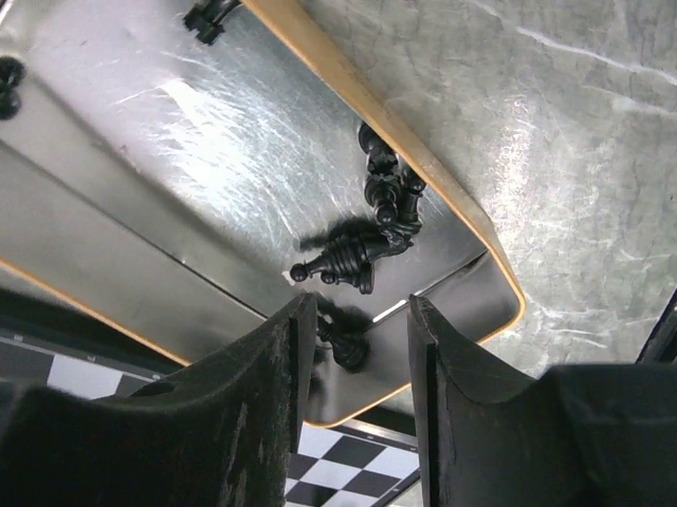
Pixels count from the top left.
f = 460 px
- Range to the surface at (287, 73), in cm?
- ~16.3 cm
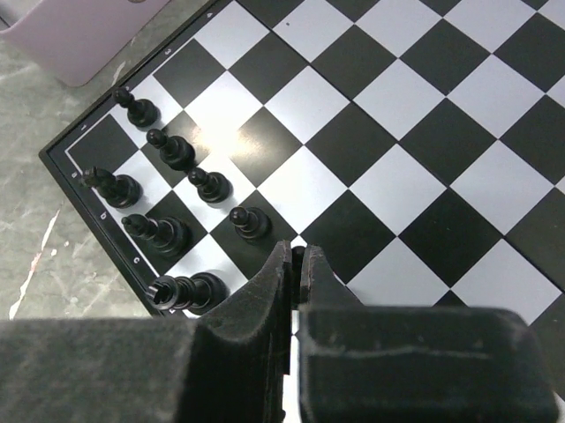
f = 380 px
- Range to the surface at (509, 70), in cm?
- ~17.2 cm
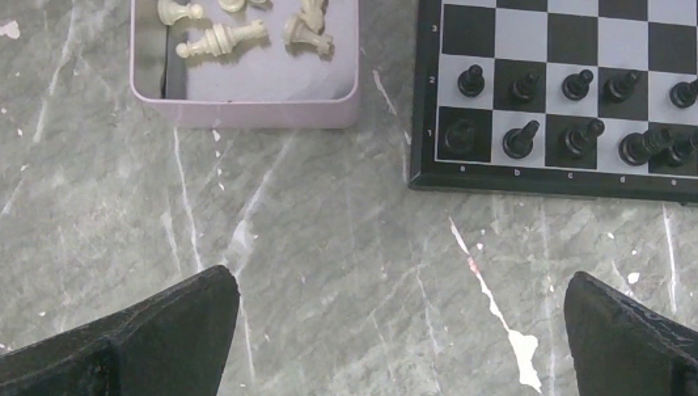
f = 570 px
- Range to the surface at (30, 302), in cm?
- ~33.6 cm
